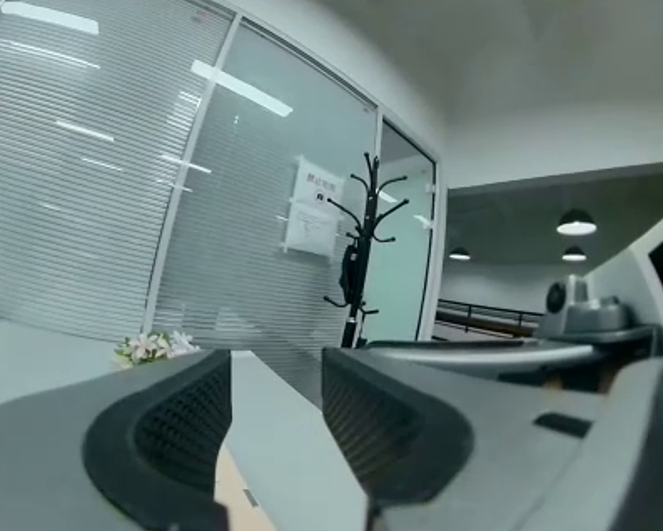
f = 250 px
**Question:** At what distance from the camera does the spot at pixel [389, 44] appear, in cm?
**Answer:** 162.6 cm

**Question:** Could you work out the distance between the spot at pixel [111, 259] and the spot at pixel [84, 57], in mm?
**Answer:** 805 mm

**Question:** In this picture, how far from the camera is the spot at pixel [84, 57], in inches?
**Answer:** 17.4 in

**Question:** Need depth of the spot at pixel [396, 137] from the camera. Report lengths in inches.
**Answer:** 69.4 in

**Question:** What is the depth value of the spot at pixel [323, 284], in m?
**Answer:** 1.321 m

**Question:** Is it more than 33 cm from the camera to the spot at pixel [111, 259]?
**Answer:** yes

